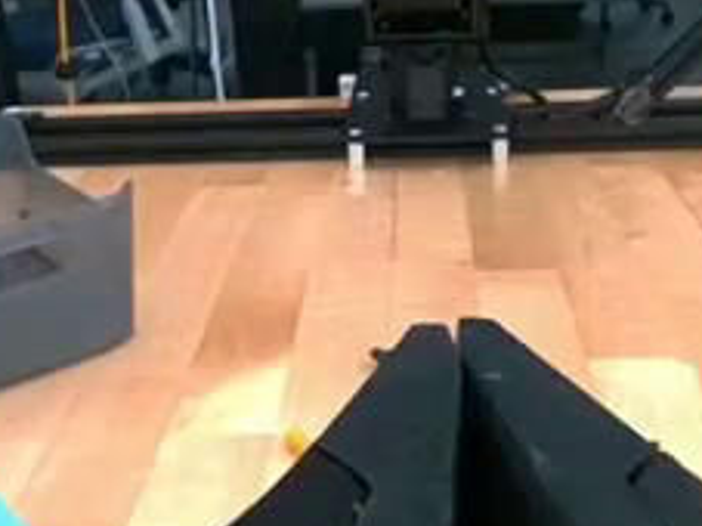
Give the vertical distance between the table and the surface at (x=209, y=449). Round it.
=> 0 inches
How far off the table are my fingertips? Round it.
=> 8 inches
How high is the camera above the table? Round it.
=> 10 inches
